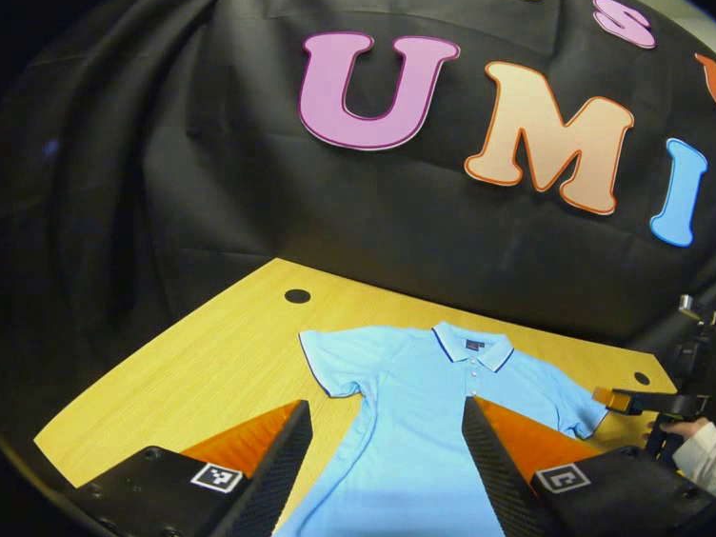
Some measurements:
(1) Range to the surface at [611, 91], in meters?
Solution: 0.341 meters
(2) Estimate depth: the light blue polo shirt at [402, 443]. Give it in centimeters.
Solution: 32.0 centimeters
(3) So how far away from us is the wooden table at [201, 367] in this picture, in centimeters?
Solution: 38.5 centimeters
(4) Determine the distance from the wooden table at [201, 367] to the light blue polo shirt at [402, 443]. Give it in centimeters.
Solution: 30.4 centimeters
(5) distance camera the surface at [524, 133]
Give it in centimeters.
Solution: 45.3 centimeters
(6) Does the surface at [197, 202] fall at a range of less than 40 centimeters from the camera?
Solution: no
